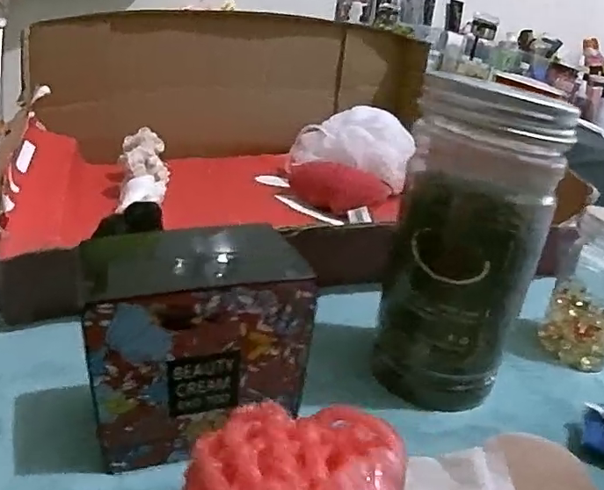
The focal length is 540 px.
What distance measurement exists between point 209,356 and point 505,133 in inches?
4.47

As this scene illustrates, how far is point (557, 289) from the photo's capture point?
256 mm

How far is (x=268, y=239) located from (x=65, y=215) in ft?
0.62

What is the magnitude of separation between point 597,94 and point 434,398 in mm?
1430

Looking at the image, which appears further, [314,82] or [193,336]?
[314,82]

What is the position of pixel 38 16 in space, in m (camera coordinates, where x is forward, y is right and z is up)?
(1.070, -0.591, 0.570)

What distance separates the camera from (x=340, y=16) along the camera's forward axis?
1342 mm

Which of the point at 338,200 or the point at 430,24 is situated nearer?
the point at 338,200

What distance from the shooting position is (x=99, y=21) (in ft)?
1.32

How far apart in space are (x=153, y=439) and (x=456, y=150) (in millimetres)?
134

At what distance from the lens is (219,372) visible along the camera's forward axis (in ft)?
0.51

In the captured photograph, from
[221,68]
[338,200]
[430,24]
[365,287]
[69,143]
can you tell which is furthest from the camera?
[430,24]

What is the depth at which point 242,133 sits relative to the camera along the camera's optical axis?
19.42 inches

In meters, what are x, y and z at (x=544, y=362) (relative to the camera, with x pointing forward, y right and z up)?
(0.246, 0.122, -0.054)

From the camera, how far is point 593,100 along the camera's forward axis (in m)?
1.32

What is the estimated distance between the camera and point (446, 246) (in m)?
0.18

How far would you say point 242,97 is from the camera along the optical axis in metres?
0.48

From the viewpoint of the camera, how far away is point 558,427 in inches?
7.91

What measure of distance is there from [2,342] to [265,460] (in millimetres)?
159

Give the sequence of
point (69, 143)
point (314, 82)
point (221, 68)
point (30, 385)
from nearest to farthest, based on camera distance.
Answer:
point (30, 385), point (69, 143), point (221, 68), point (314, 82)

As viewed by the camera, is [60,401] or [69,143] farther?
[69,143]

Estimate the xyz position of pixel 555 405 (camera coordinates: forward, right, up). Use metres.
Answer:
(0.214, 0.114, -0.067)

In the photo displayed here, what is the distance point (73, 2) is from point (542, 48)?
1240 millimetres
